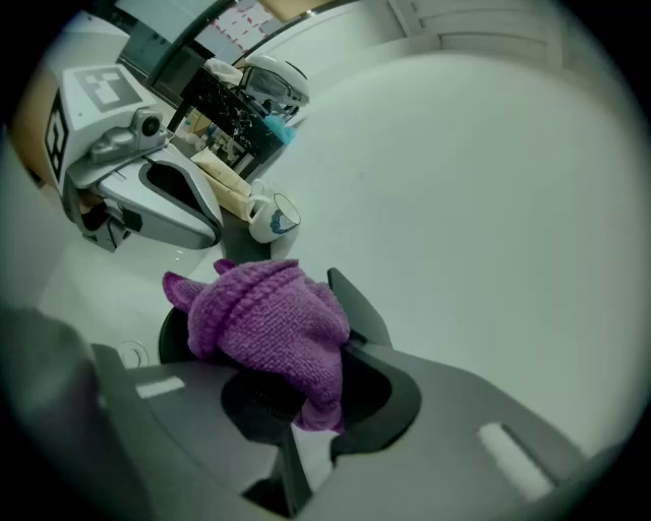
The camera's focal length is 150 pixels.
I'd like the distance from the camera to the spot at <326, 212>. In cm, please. 28.7 centimeters
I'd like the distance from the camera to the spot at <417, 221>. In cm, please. 18.7 centimeters
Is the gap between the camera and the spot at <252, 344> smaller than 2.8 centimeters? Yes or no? No
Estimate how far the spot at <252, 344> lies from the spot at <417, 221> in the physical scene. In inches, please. 8.6 inches
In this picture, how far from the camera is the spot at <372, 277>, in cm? 19.3 centimeters
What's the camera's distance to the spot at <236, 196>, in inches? 10.5 inches
